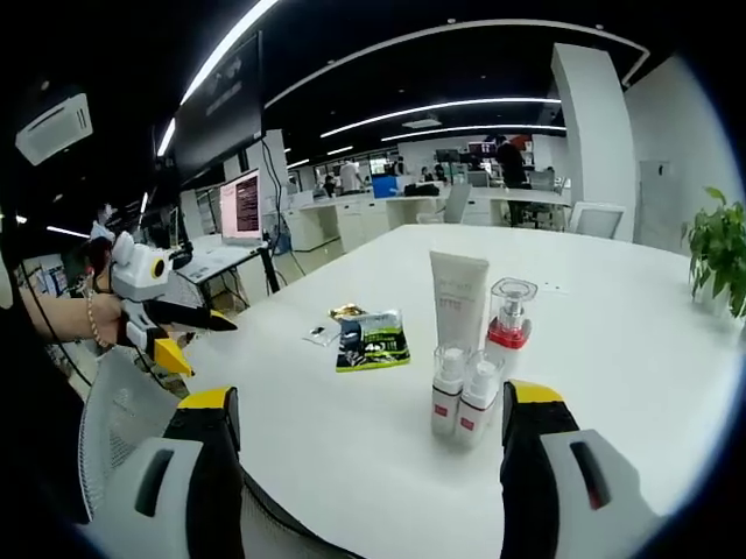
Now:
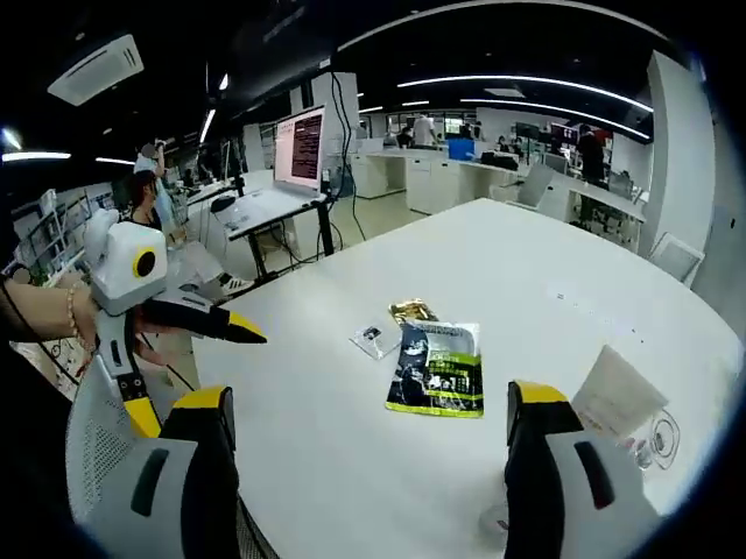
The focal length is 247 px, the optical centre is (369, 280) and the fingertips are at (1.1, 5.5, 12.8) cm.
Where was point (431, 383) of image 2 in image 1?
[366, 349]
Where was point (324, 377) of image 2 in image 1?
[287, 364]
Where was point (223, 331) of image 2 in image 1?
[207, 322]
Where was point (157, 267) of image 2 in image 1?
[165, 272]
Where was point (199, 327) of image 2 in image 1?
[189, 321]
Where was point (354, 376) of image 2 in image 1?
[310, 358]
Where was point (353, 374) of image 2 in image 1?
[308, 357]
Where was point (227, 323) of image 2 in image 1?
[210, 315]
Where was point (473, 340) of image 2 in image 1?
[396, 318]
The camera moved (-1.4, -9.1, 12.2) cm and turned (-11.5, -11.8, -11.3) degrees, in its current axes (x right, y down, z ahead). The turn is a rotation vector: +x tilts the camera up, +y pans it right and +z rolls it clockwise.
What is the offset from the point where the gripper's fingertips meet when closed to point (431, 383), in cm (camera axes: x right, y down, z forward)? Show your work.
Match in image 1: (366, 349)
Lens distortion: too large to triangulate
Depth by eye ≈ 28.4 cm
Right of the camera ≈ 7.7 cm
Down from the camera ≈ 13.0 cm
From the fingertips = (right, down, depth) - fingertips = (7.7, 13.0, 28.4) - (1.1, 5.5, 12.8) = (6.6, 7.5, 15.6) cm
Between the fingers? no
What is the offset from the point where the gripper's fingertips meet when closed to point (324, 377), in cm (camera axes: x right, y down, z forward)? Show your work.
Match in image 1: (287, 364)
Lens distortion: small
Without the rotation = (287, 364) rotated by (11.5, 11.8, 11.3) degrees = (334, 298)
Parallax in y = 298 - 377 = -79 px
Pixels from centre = 298 - 280 = 18 px
Depth = (focal length · move down - pixels from centre · move ahead) / parallax = (247 · (-9.1) - 18 · 12.2) / (-79) = (-2247.7 - 219.6) / (-79) = -2467.3 / (-79) = 31.2 cm
Right of the camera ≈ -6.1 cm
Down from the camera ≈ 13.3 cm
From the fingertips = (right, down, depth) - fingertips = (-6.1, 13.3, 31.2) - (1.1, 5.5, 12.8) = (-7.2, 7.8, 18.4) cm
Between the fingers? no
